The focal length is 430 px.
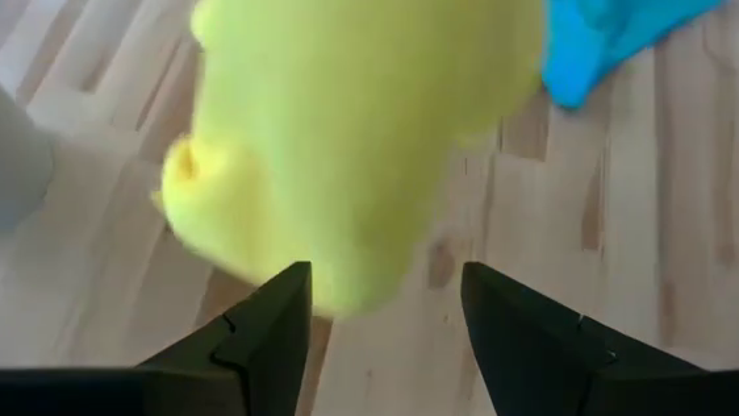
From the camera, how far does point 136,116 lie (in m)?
0.319

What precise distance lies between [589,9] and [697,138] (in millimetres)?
138

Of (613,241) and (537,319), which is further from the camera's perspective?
(613,241)

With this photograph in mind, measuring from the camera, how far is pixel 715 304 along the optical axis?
30.7 centimetres

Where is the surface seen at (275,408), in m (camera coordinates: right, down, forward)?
(-0.016, 0.034, 0.072)

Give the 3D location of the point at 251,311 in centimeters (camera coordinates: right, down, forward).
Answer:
(-2.1, 1.8, 7.5)

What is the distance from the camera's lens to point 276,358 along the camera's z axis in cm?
7.1

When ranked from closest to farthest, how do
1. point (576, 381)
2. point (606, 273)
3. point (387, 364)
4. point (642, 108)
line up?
point (576, 381), point (387, 364), point (606, 273), point (642, 108)

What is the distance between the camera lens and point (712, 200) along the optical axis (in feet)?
1.097

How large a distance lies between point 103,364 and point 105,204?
10.8cm

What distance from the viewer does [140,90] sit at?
0.327 meters

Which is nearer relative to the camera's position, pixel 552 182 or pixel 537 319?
pixel 537 319

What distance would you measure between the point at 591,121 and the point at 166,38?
355mm

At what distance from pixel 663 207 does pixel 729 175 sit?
0.220 feet

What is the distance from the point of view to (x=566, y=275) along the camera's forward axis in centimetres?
30.5

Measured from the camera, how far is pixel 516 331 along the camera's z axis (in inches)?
3.13

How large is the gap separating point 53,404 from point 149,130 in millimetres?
324

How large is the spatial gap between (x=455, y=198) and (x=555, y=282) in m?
0.091

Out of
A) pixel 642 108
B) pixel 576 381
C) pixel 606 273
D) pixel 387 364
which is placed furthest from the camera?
pixel 642 108

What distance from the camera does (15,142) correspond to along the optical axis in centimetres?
25.5

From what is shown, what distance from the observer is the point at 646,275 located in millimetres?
310

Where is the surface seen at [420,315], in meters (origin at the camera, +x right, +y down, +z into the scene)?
(0.034, 0.072, 0.287)

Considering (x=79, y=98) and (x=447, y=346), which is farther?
(x=79, y=98)
